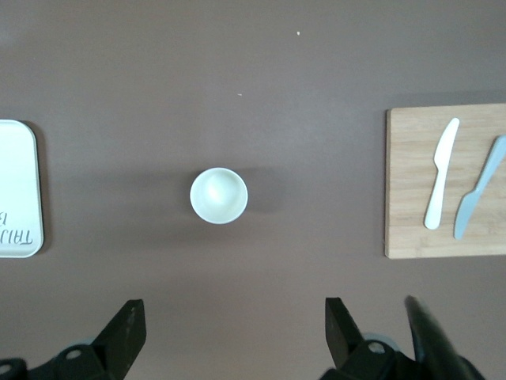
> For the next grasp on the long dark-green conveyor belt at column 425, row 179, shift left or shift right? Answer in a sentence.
I can't answer that: there isn't a long dark-green conveyor belt in the photo.
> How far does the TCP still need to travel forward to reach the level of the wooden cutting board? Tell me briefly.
About 317 mm, forward only.
